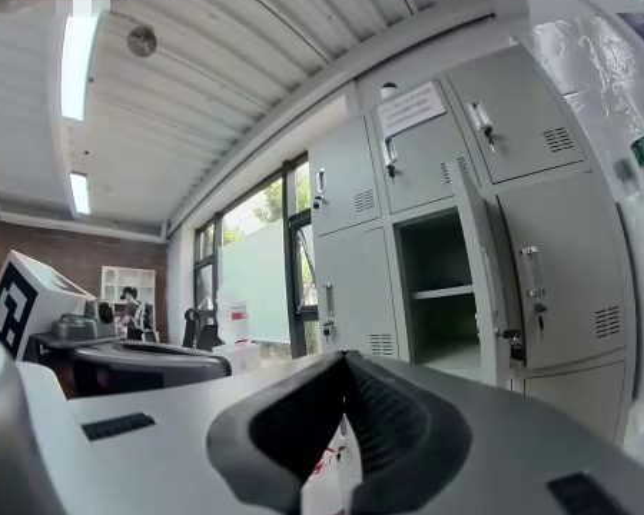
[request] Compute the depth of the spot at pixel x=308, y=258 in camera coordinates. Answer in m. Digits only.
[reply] 1.96
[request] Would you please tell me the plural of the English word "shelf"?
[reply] Shelves
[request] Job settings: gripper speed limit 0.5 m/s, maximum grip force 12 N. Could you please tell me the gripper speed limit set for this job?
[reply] 0.5 m/s
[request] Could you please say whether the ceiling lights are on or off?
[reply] They are on.
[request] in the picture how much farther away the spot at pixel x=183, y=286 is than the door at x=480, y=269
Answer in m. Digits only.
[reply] 3.10
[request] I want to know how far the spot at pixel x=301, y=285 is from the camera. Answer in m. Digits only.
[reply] 1.99
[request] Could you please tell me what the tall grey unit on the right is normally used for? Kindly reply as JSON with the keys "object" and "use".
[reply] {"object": "locker cabinet", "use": "storing belongings securely"}
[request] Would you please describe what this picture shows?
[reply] A wide-angle view past a gripper's dark jaws shows a room with grey metal furniture, large windows, a brick wall and ceiling lights.
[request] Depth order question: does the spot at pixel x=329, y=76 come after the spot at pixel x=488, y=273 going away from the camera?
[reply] yes
